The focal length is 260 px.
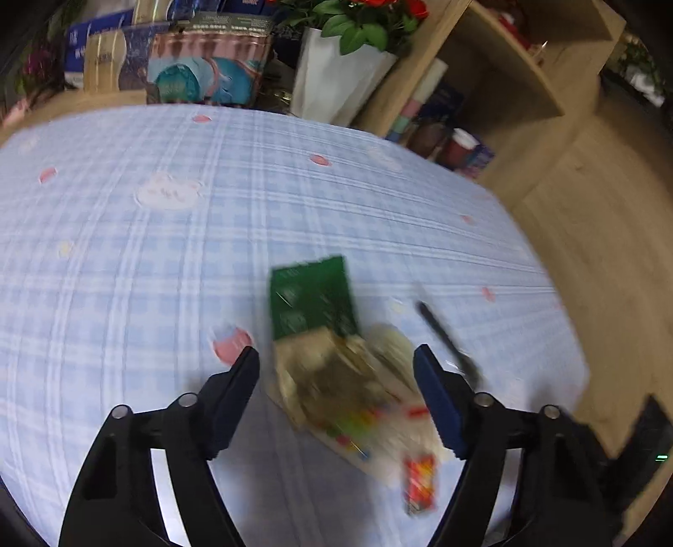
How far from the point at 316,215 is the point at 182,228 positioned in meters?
0.122

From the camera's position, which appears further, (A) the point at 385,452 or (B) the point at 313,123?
(B) the point at 313,123

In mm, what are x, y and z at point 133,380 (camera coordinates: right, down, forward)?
(-116, 58, 107)

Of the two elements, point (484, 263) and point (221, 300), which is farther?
point (484, 263)

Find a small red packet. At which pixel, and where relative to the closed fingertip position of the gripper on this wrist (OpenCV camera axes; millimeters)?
(419, 484), offset (55, 97, -9)

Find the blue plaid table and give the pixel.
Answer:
(126, 252)

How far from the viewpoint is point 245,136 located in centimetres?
27.8

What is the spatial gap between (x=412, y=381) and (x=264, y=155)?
27.4cm

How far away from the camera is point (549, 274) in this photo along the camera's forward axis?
1.768ft

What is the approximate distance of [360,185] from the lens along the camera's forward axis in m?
0.305

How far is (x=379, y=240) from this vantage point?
0.256 metres

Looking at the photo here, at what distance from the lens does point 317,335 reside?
0.143m

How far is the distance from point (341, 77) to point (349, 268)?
0.342m

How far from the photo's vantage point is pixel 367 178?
0.323m

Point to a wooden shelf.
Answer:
[504,75]

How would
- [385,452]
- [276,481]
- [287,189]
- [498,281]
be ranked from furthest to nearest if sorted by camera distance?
[498,281] → [287,189] → [385,452] → [276,481]

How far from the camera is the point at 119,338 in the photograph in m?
0.115

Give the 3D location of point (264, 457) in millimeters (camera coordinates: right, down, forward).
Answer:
(-39, 99, 116)

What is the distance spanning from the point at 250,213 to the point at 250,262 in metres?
0.053

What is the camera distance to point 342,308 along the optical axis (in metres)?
0.161
